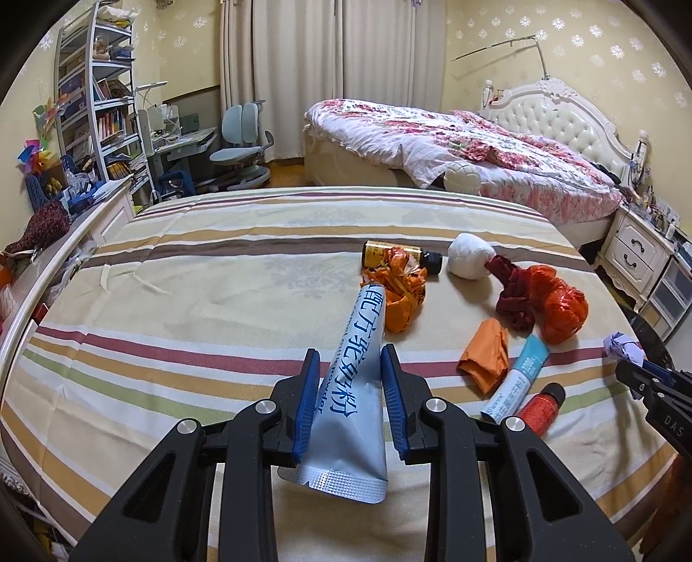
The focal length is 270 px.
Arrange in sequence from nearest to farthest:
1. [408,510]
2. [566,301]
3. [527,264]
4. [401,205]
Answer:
[408,510] < [566,301] < [527,264] < [401,205]

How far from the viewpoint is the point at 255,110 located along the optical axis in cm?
174.7

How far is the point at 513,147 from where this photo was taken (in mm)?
908

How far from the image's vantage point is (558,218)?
0.818 m

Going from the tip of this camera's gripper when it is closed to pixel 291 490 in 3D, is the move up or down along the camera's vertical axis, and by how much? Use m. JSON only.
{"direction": "down", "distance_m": 0.067}

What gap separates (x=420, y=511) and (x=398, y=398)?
7.8 centimetres

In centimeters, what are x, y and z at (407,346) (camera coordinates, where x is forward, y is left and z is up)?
(17.5, -3.9, -3.8)

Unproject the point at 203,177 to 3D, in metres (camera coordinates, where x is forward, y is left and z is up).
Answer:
(2.228, 1.484, 1.155)

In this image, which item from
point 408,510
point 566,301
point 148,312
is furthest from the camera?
point 148,312

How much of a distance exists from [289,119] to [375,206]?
2.554 m

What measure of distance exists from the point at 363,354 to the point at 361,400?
0.73 inches

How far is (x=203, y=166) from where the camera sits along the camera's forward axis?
84.91 inches

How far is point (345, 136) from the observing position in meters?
1.010

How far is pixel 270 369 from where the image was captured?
0.160m

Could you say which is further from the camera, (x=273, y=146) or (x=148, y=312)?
(x=273, y=146)

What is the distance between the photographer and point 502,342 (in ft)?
0.501

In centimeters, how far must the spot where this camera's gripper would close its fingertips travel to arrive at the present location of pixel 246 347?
8.3

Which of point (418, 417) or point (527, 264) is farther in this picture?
point (527, 264)

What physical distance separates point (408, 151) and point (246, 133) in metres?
1.938

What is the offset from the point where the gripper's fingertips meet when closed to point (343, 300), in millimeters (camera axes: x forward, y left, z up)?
(78, 4, 27)

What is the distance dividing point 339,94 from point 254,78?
87.7cm

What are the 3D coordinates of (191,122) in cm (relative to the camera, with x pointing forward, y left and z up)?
(188.0, 156.6, 166.0)

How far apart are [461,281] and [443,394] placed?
0.384 ft

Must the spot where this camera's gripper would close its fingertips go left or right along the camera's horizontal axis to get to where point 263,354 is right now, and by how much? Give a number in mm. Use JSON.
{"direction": "left", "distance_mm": 58}

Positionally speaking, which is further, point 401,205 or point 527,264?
point 401,205

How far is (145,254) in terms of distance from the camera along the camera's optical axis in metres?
0.262

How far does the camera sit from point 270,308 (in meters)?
0.201
